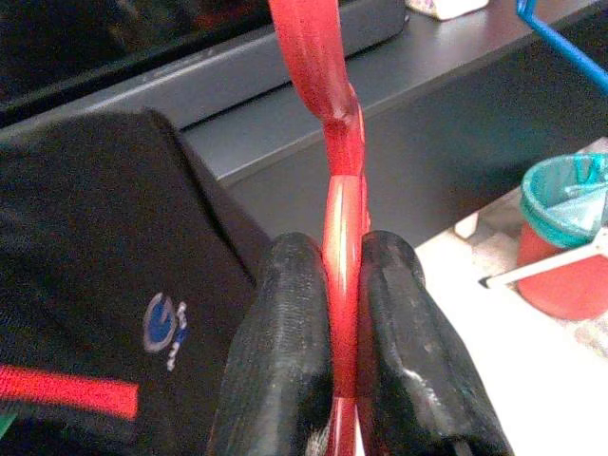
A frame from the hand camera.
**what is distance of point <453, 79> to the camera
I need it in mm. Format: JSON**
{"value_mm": 558}

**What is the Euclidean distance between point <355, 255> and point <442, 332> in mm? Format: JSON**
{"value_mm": 28}

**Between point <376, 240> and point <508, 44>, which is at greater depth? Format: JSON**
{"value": "point <508, 44>"}

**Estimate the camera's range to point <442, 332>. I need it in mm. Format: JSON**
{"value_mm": 61}

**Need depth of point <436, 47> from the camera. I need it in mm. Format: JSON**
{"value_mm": 623}

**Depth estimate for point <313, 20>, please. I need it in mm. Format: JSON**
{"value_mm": 65}

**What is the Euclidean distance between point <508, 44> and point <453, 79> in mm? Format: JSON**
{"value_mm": 111}

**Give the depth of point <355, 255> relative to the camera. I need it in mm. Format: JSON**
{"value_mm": 85}

